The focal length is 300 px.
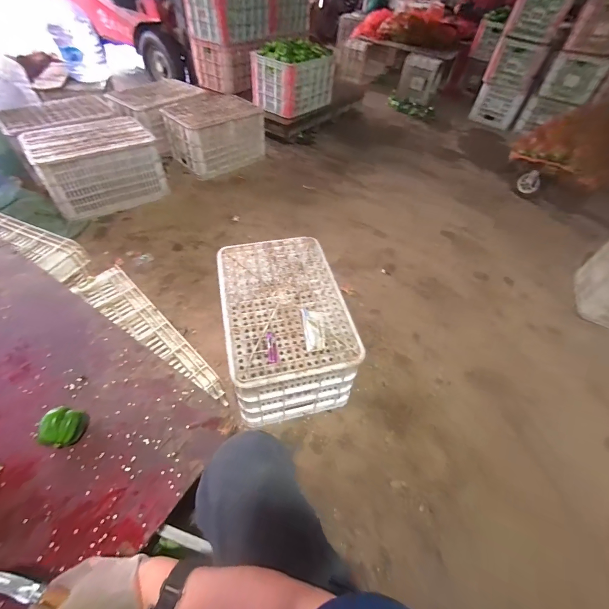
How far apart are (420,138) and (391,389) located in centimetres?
185.7

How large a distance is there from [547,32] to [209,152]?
2220mm

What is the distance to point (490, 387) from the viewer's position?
3.132 ft

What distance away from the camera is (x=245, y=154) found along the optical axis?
183.0 cm

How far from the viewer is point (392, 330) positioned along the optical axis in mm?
1130

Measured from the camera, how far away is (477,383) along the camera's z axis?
97.6cm

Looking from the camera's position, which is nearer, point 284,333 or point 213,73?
point 284,333

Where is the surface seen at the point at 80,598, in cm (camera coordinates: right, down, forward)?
(-25.9, 34.0, 34.7)

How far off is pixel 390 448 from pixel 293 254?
662mm

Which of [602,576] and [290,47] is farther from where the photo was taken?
[290,47]

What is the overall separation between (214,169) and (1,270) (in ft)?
3.909

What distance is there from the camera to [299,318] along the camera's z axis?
82.7 centimetres

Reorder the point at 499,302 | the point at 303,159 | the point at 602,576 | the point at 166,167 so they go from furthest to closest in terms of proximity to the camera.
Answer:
the point at 303,159
the point at 166,167
the point at 499,302
the point at 602,576

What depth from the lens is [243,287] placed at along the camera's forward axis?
0.883 meters

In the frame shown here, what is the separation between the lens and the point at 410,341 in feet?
3.607

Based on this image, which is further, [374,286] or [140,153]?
[140,153]

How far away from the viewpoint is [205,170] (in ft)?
5.424

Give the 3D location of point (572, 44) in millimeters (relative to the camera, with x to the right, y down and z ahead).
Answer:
(1647, -1597, 1844)

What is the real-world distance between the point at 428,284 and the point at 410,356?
34.9 cm

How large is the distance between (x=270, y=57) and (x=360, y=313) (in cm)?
155.5

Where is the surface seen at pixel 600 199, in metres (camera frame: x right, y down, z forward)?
(1.425, -0.505, 1.444)

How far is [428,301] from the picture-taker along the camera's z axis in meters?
1.188

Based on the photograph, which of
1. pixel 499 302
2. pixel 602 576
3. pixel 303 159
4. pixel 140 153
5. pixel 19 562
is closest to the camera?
pixel 19 562
